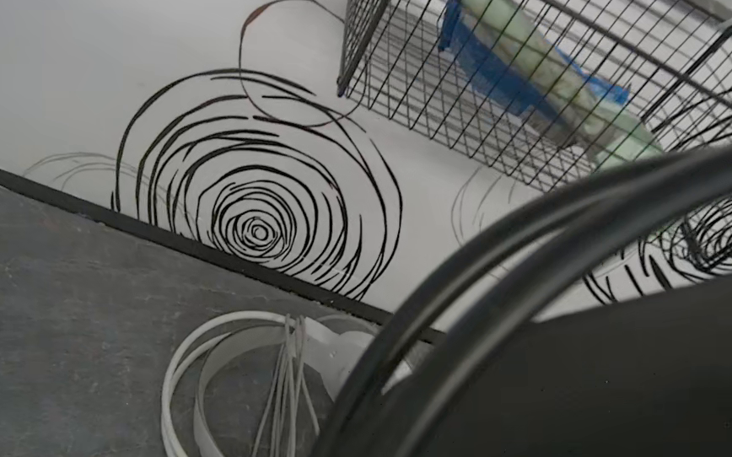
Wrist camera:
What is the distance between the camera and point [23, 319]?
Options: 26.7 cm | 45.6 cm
45.6 cm
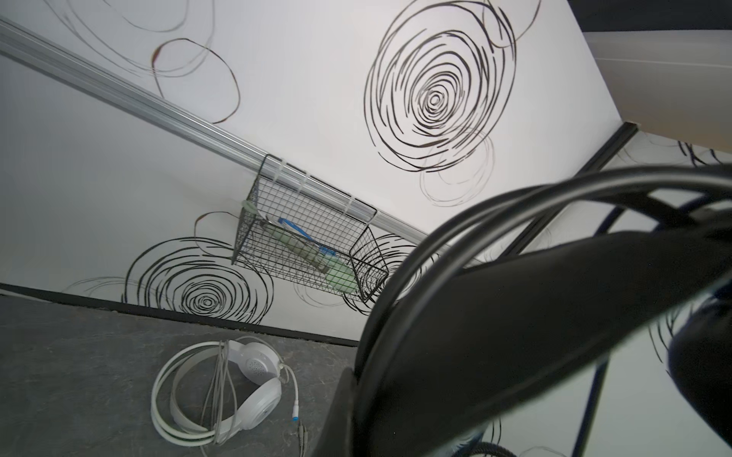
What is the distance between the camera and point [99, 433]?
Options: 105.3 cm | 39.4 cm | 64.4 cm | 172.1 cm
39.4 cm
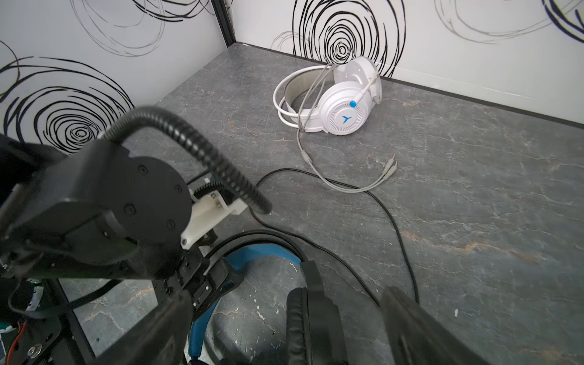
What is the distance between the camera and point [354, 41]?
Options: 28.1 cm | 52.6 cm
52.6 cm
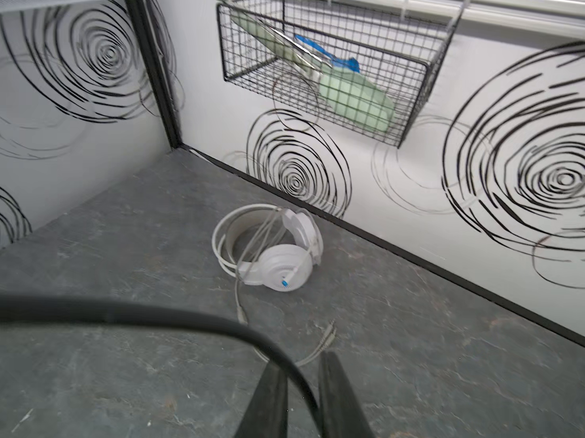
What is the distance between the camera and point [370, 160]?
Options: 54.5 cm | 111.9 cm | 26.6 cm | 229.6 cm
54.5 cm
